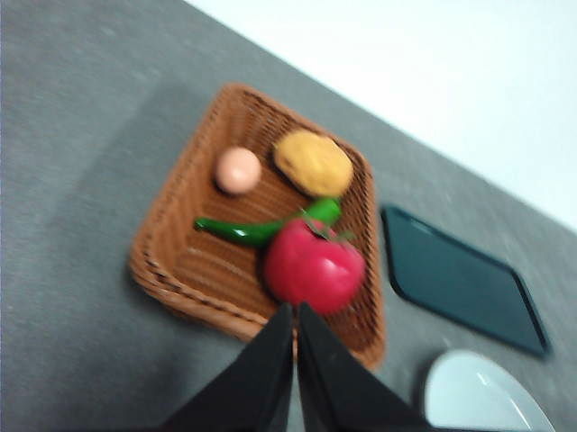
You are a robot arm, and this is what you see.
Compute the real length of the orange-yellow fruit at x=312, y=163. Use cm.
9.0 cm.
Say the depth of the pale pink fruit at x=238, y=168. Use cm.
37.7 cm.
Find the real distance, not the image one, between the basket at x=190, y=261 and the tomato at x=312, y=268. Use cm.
10.2 cm.
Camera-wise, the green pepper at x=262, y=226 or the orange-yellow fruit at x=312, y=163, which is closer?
The green pepper.
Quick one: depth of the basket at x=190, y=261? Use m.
0.332 m.
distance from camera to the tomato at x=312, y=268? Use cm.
30.2 cm.
